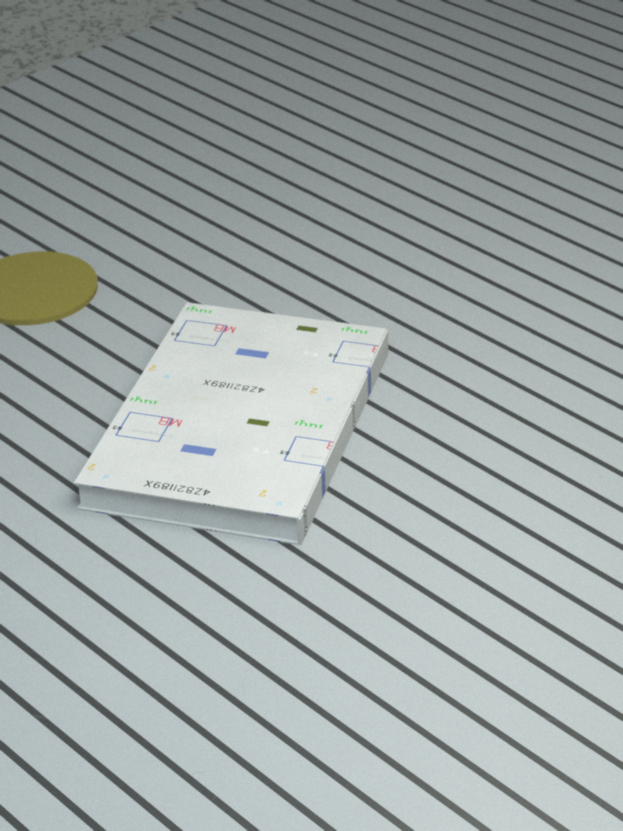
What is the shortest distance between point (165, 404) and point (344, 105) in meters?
0.430

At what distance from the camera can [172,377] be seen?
1.176 meters

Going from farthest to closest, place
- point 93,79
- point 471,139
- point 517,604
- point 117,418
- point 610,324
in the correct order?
1. point 93,79
2. point 471,139
3. point 610,324
4. point 117,418
5. point 517,604

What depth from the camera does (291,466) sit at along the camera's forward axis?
1101mm

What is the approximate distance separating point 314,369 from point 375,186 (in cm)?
26.1

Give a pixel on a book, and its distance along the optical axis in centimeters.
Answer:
[236,423], 113.6 centimeters

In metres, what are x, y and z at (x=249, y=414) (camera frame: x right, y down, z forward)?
(-0.036, -0.001, 1.143)

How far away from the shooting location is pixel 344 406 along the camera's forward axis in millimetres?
1146

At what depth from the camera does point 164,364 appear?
46.74 inches

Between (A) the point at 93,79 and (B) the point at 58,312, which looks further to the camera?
(A) the point at 93,79

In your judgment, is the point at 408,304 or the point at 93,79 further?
the point at 93,79

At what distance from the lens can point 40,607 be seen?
40.91 inches

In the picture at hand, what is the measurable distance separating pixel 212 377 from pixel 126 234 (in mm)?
217

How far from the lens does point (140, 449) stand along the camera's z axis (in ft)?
3.667

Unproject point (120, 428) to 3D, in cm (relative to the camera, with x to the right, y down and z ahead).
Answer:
(-11.0, 0.7, 113.6)

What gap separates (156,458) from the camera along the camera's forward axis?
3.645ft

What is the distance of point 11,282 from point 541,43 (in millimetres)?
518

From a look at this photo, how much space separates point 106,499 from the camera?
109.8 centimetres
